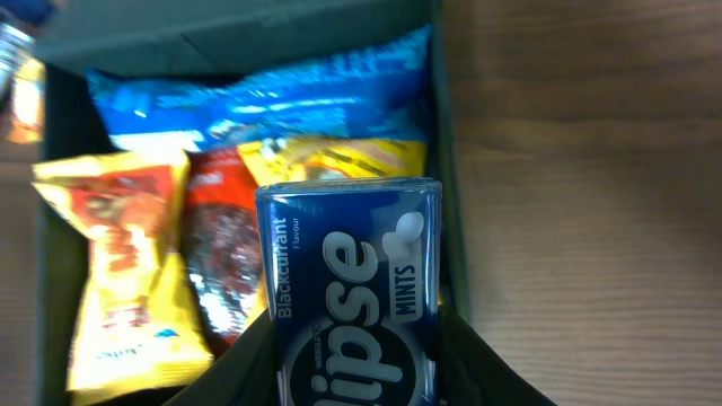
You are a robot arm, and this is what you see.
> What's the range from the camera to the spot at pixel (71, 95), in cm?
It's about 18.4 centimeters away.
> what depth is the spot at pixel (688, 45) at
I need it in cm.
The camera is 20.3 centimeters from the spot at pixel (688, 45).
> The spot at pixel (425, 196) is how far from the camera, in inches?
Approximately 2.9 inches.
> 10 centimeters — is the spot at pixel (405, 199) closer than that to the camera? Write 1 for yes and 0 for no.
1
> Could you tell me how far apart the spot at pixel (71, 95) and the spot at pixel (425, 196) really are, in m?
I'd say 0.200 meters.
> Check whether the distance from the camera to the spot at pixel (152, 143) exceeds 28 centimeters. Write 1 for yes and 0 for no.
0
